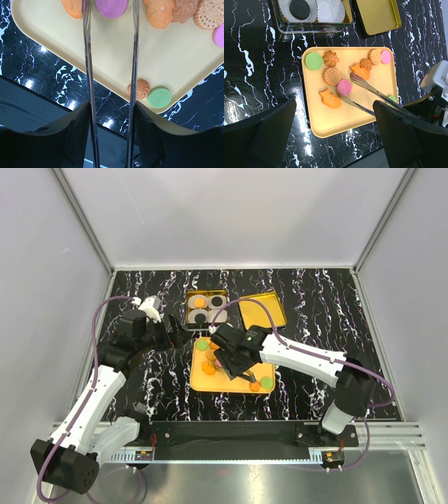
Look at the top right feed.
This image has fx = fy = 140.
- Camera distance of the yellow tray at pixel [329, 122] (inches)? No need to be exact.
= 14
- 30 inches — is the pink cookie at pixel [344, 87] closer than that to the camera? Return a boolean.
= True
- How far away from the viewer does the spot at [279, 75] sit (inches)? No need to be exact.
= 12
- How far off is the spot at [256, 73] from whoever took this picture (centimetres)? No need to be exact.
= 28
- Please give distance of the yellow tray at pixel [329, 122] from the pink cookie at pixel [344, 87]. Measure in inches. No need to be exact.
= 4
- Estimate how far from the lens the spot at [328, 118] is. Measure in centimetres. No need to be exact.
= 35
